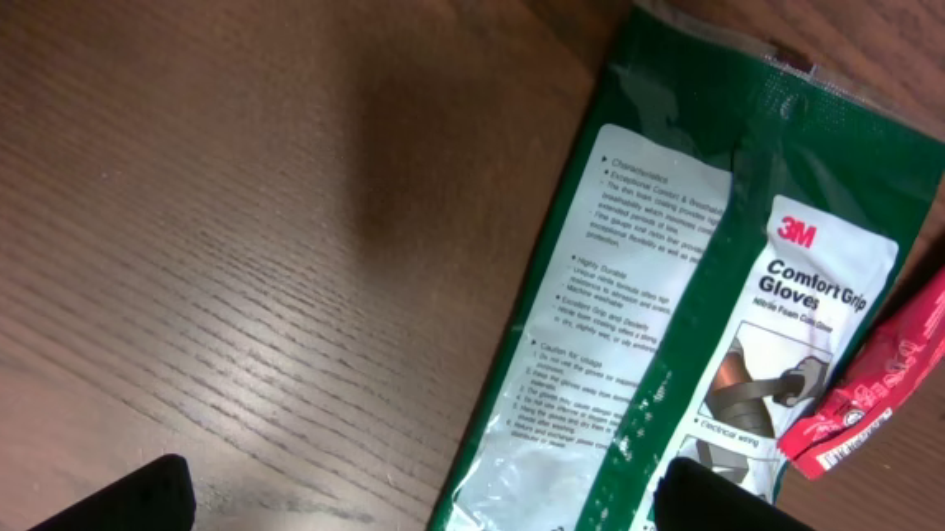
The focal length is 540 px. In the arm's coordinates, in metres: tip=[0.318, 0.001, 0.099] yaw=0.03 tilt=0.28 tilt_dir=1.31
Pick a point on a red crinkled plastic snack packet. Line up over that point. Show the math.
Red crinkled plastic snack packet: pixel (896, 361)
Spot straight below the gripper: (395, 333)
Error right in the picture ≈ 0.190 m
Error up in the picture ≈ -0.010 m
Picture right, in the arm's axes = (cos(yaw), sin(yaw)) = (cos(0.03), sin(0.03)) = (1.000, 0.030)
Picture up, in the arm's axes = (-sin(yaw), cos(yaw)) = (-0.030, 1.000)
Move = error right × picture right + error up × picture up = 0.190 × (1.000, 0.030) + (-0.010) × (-0.030, 1.000) = (0.190, -0.004) m
Goal = tip + move = (0.318, 0.001) + (0.190, -0.004) = (0.508, -0.003) m
Distance to move = √(0.190² + (-0.004)²) = 0.190 m
Lined up before the move (within 0.02 m)? 0.190 ≥ 0.02, so no
